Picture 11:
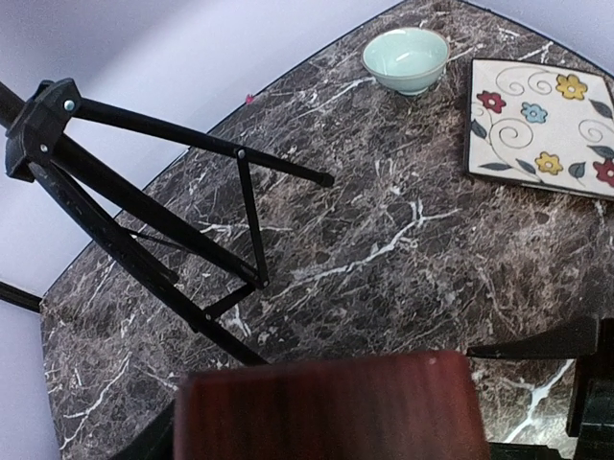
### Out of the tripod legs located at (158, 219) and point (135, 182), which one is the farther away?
point (135, 182)

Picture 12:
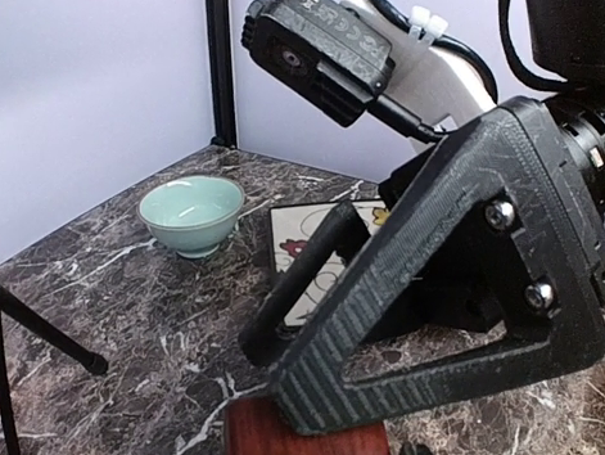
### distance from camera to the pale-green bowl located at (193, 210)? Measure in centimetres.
roughly 51.2 cm

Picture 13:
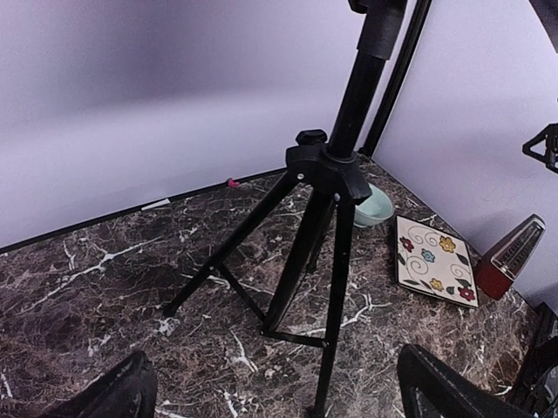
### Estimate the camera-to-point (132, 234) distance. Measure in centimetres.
roughly 49.4 cm

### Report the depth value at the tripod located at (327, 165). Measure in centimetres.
roughly 20.3 cm

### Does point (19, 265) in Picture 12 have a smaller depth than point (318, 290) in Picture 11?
no

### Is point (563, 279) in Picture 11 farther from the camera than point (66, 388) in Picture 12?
no

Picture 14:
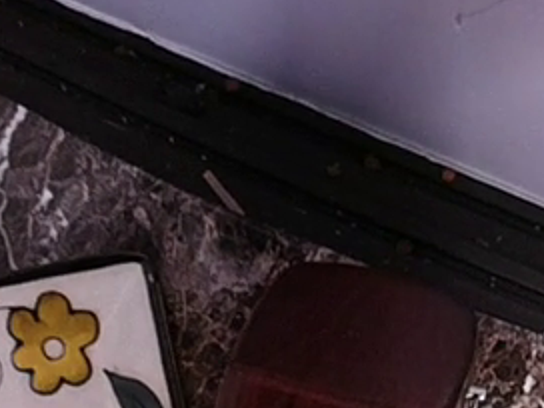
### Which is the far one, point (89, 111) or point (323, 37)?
point (89, 111)

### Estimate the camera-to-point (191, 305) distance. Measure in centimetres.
roughly 32.0 cm

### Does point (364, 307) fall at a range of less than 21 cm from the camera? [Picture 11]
no

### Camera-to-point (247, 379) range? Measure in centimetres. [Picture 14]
roughly 11.5 cm

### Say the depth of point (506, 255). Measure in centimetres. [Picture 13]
roughly 50.5 cm

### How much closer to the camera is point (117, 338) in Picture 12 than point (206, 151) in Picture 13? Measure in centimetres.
20.9 cm

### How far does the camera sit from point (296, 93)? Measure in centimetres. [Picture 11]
roughly 50.9 cm

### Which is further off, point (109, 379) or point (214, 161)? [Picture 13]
point (214, 161)

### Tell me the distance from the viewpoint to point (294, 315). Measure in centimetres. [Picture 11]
roughly 34.9 cm

